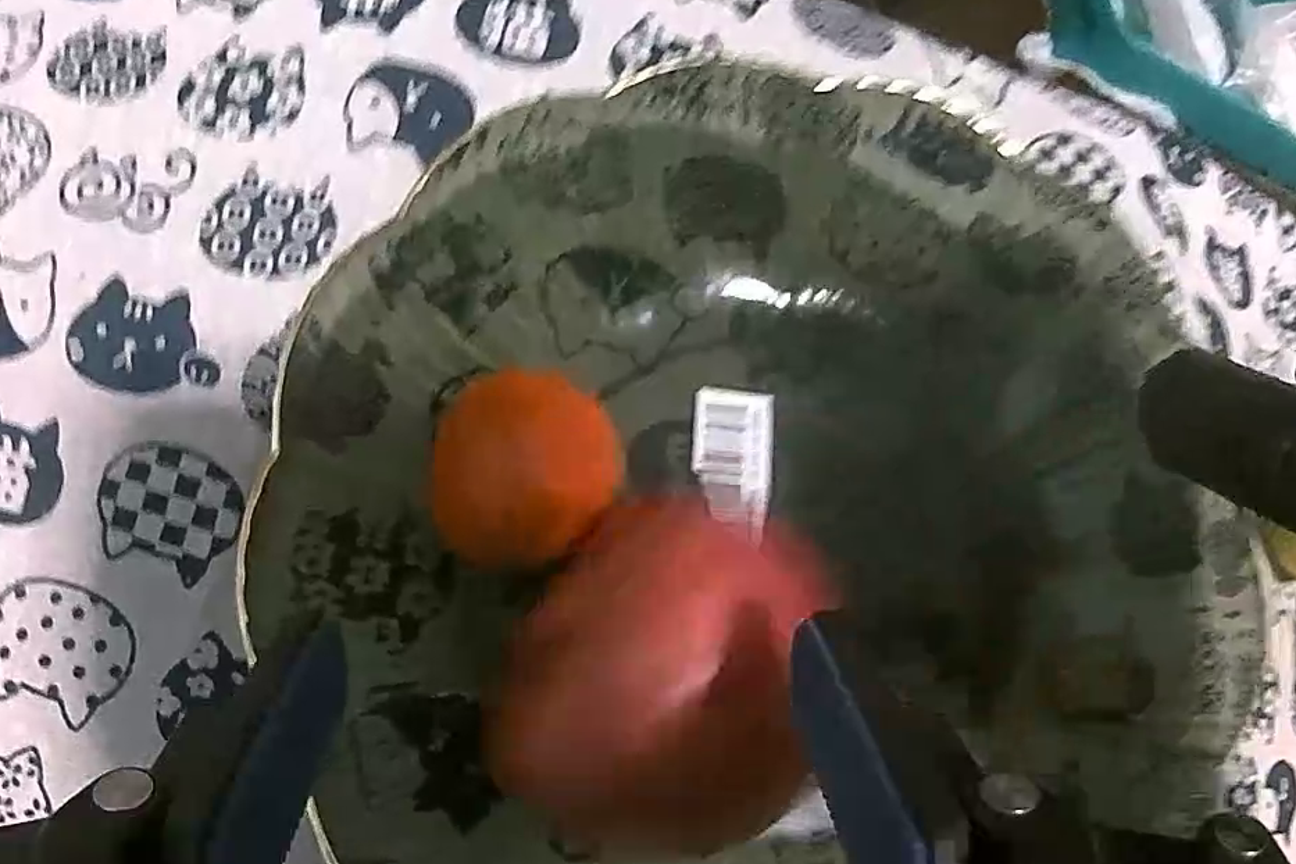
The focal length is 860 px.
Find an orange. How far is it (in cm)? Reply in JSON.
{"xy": [524, 466], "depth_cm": 17.1}
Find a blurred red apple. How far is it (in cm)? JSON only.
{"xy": [652, 686], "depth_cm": 13.6}
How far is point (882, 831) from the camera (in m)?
0.076
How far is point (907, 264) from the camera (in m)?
0.242
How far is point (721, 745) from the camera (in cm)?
13.5
